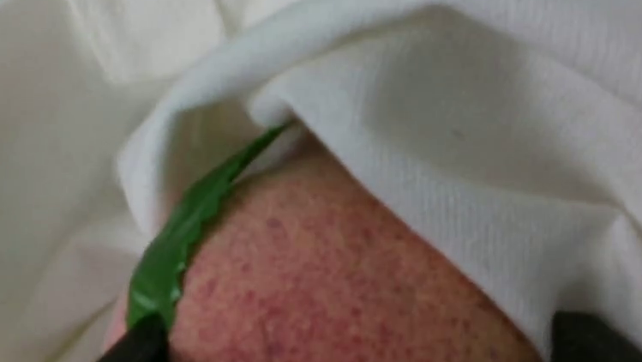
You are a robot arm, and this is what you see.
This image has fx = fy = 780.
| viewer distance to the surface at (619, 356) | 9.8 cm |
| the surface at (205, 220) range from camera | 11.1 cm |
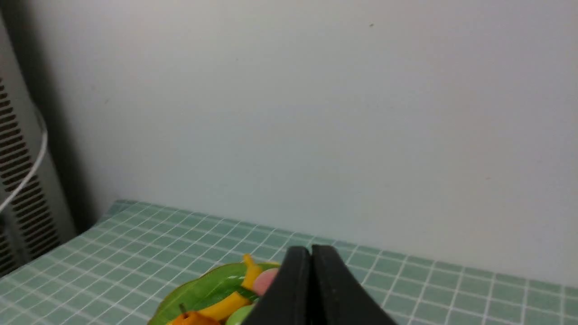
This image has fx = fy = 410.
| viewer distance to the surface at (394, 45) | 58.1 cm |
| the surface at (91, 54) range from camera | 90.0 cm |
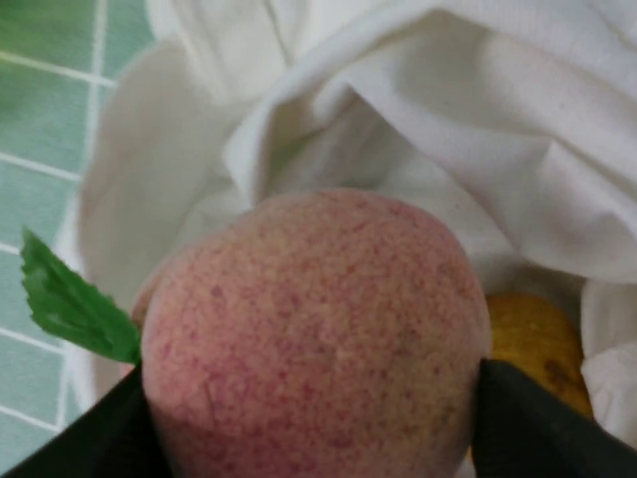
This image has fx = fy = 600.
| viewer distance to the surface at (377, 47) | 17.0 cm |
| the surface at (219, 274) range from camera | 9.4 cm |
